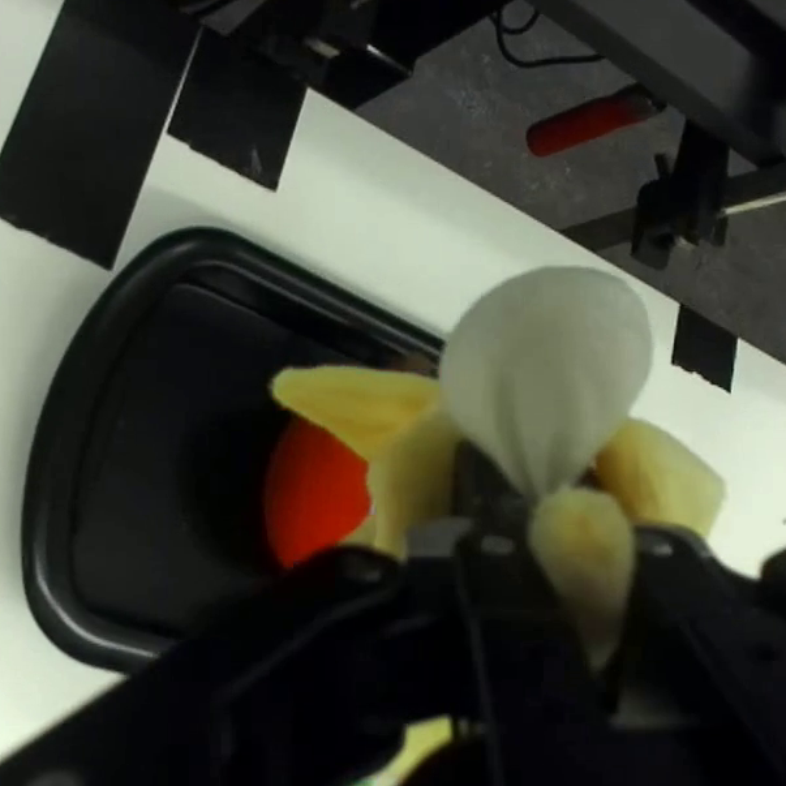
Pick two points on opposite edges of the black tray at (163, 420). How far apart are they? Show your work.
Physical span ≈ 15.6 cm
Opposite edges: (41, 627), (309, 272)
Apparent span = √((309 - 41)² + (627 - 272)²) = 445 px
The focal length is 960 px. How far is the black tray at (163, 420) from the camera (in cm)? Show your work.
Depth = focal length × physical span / apparent span = 960 × 15.6 / 445 = 33.7 cm
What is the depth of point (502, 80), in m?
1.538
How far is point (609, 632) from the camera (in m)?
0.123
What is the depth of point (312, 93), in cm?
39.1
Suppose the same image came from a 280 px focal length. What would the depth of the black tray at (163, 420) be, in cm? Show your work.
Depth = focal length × physical span / apparent span = 280 × 15.6 / 445 = 9.8 cm
